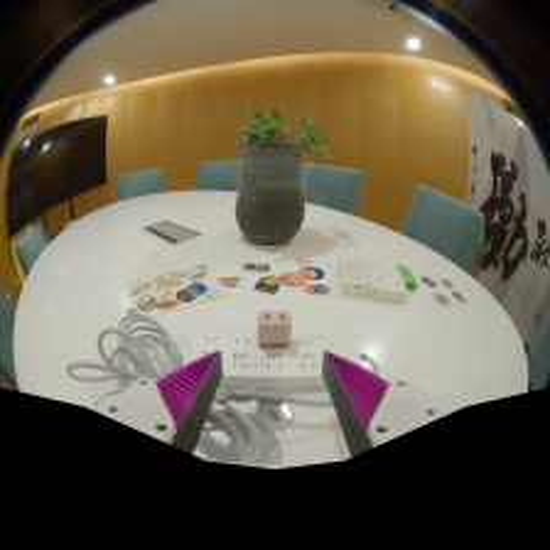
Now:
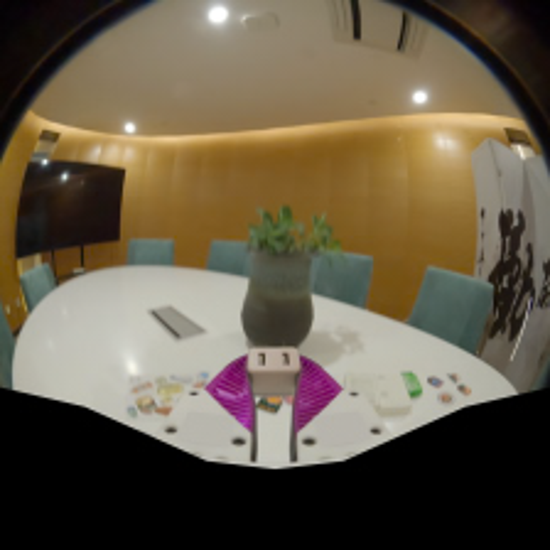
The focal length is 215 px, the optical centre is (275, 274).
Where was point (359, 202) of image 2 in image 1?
[350, 124]
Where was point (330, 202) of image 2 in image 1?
[319, 123]
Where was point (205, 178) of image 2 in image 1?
[189, 108]
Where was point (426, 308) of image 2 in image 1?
[416, 223]
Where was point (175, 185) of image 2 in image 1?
[159, 120]
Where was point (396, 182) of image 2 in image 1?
[388, 109]
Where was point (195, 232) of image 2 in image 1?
[181, 160]
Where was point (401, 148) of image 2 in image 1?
[393, 81]
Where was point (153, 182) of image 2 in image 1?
[136, 122]
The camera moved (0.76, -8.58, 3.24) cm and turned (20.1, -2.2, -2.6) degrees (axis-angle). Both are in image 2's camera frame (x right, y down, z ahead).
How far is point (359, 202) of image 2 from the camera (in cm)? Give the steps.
In image 1: (350, 124)
Lens distortion: too large to triangulate
Depth ≈ 235.7 cm
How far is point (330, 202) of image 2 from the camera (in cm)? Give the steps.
In image 1: (319, 123)
Lens distortion: too large to triangulate
Depth ≈ 259.1 cm
